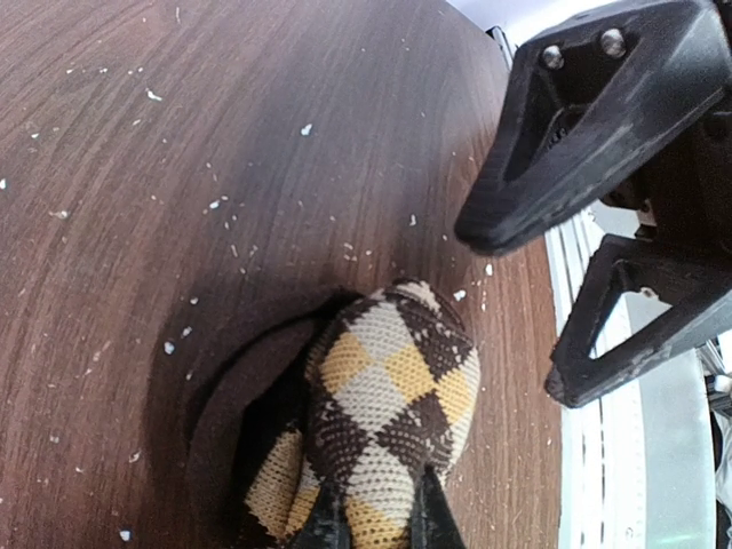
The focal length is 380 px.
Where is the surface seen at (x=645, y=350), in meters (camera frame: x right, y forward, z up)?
(0.077, 0.091, -0.019)

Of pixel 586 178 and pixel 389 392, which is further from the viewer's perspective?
pixel 389 392

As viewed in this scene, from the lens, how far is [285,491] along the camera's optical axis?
9.2 centimetres

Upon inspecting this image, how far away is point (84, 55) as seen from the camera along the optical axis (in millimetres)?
105

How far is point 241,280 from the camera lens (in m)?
0.119

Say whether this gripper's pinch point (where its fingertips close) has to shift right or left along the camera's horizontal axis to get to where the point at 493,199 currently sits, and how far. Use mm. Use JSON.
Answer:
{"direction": "right", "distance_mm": 23}

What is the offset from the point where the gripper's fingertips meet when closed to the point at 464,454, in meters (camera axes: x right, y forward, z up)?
(0.035, 0.052, -0.017)

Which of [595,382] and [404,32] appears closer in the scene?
[595,382]

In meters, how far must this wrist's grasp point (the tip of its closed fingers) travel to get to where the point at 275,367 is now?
0.047

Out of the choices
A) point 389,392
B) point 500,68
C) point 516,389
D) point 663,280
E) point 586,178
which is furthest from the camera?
point 500,68

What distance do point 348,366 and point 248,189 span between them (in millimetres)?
80

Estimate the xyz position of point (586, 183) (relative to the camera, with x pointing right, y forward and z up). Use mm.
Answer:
(40, 65, 20)

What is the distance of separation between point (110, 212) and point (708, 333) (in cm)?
19.1

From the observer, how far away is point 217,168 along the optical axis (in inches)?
5.01

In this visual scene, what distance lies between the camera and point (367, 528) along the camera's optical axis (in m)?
0.062

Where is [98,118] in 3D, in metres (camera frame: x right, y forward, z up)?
(-0.099, 0.104, 0.060)

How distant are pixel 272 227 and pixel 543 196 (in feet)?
0.313

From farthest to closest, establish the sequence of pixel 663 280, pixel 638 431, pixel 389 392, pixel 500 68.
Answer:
pixel 500 68 → pixel 638 431 → pixel 663 280 → pixel 389 392

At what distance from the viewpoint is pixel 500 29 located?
470 mm

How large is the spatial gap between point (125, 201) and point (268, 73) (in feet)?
0.319

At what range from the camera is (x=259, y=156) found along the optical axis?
14.0cm

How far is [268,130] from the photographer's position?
0.482ft

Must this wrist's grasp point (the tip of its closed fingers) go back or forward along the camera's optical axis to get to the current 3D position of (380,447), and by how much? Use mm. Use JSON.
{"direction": "back", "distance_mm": 19}

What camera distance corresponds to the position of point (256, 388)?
0.109 m

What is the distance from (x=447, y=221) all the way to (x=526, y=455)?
0.126 m

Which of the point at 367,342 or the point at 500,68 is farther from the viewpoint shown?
the point at 500,68

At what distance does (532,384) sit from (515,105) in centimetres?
14.7
